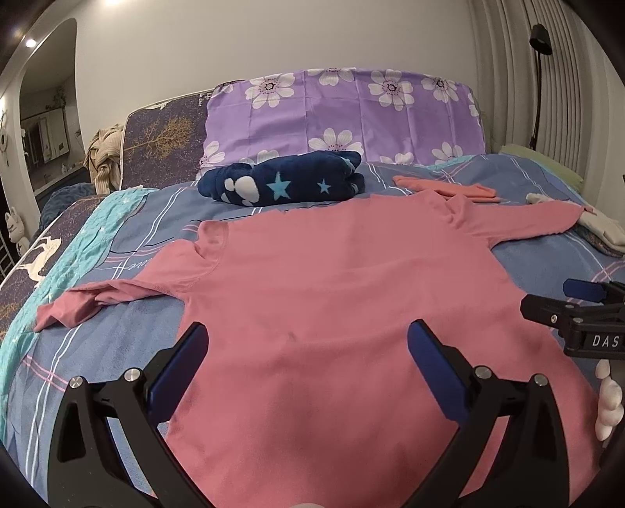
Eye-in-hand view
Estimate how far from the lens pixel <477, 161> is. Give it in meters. It's 0.682 meters away.
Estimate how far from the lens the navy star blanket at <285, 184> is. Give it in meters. It's 0.450 meters away.
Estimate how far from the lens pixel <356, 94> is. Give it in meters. It's 0.919 meters away.
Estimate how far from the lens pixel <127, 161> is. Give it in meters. It's 0.893 meters away.
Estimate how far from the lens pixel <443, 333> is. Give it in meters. It's 0.180 meters away.
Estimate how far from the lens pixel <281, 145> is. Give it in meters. It's 0.946 meters away.
